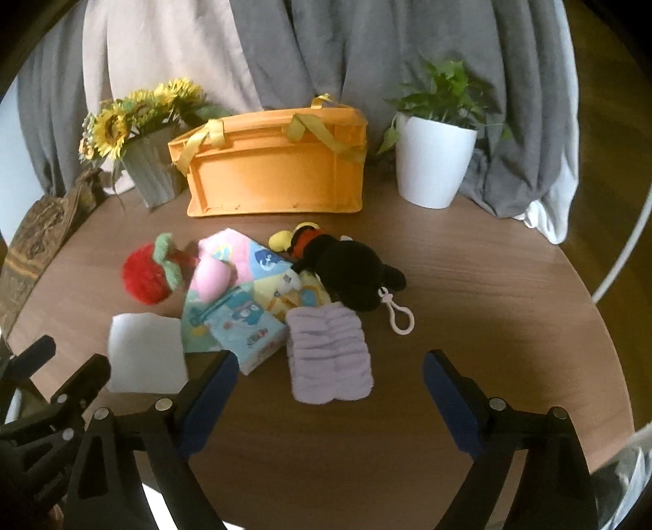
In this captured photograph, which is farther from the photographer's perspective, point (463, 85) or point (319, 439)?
point (463, 85)

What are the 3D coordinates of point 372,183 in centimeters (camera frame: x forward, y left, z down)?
(45.3, -8.0, -18.6)

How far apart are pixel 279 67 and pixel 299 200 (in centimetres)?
30.4

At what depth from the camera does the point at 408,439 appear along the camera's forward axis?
0.170 metres

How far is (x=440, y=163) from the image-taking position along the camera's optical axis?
1.096 ft

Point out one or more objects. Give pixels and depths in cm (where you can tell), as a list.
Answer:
- white folded cloth [144, 354]: 17.7 cm
- white plant pot [434, 165]: 34.1 cm
- lilac scrunched band [328, 352]
- cloth book [246, 332]: 20.4 cm
- orange crate [277, 171]: 32.7 cm
- pink clip [386, 297]: 24.5 cm

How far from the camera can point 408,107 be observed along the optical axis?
300 millimetres

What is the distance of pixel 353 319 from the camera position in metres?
0.204

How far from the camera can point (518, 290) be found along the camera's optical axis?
11.00 inches

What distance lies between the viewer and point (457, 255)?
0.322m

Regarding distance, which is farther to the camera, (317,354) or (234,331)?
(234,331)

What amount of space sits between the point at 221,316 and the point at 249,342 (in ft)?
0.133

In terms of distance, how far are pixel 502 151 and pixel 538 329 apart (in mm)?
340

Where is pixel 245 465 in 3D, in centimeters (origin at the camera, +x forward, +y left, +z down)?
(15.2, 6.9, 14.8)

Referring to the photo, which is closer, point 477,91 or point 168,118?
point 477,91

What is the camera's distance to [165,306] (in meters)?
0.255

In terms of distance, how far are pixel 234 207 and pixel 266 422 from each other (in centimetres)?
31.5

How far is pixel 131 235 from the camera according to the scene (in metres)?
0.355
